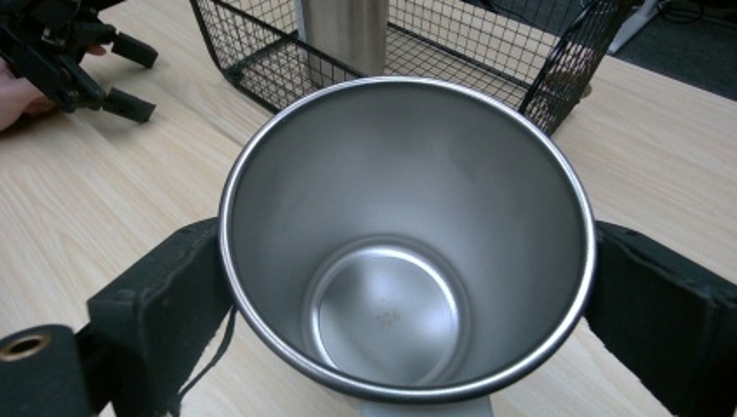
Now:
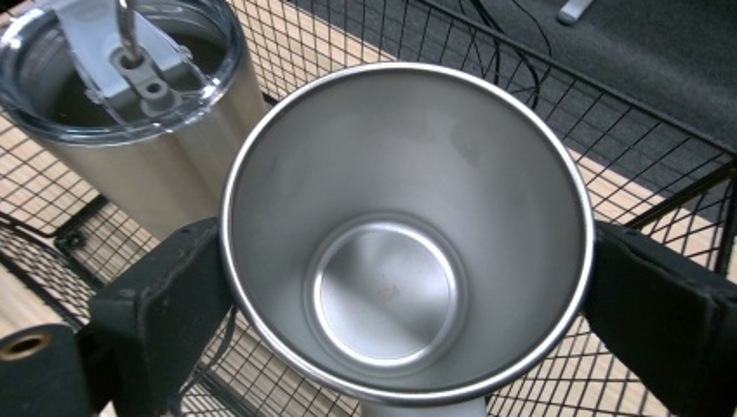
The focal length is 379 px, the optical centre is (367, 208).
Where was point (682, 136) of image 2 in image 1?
hidden
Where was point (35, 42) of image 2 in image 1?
out of view
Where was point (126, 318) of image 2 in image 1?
on the gripper
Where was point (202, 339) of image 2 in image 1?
on the gripper
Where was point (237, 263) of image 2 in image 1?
on the gripper
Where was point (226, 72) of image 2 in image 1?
out of view
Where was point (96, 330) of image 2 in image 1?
on the gripper
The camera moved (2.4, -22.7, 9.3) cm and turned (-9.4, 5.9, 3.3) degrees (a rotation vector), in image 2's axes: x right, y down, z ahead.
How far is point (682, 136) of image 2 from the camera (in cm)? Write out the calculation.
Match in image 1: hidden, so can't triangulate
Estimated depth ~ 122.9 cm
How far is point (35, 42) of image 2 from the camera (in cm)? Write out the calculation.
Match in image 1: out of view, so can't triangulate
Estimated depth ~ 14.2 cm
